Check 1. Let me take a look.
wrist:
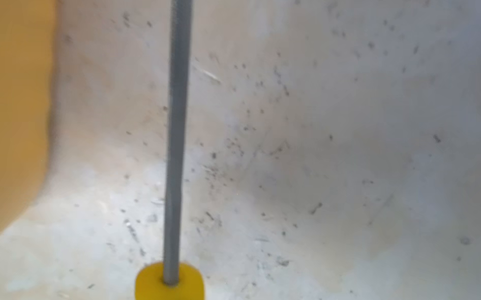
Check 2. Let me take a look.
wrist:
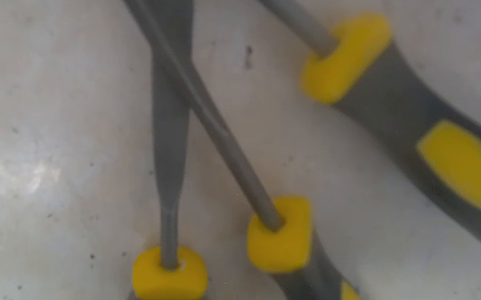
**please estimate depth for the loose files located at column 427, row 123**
7.1 centimeters

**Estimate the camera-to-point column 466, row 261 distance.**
10.1 centimeters

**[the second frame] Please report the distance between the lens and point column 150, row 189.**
7.4 centimeters

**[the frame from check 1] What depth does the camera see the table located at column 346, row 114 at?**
13.0 centimeters

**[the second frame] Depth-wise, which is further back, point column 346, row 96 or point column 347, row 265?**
point column 347, row 265

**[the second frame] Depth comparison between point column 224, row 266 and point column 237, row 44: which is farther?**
point column 224, row 266

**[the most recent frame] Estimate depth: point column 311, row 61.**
6.7 centimeters

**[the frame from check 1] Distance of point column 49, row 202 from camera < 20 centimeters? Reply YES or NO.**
YES

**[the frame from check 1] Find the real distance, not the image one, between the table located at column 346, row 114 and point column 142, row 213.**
8.7 centimeters

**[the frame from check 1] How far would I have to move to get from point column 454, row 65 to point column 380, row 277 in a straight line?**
7.5 centimeters

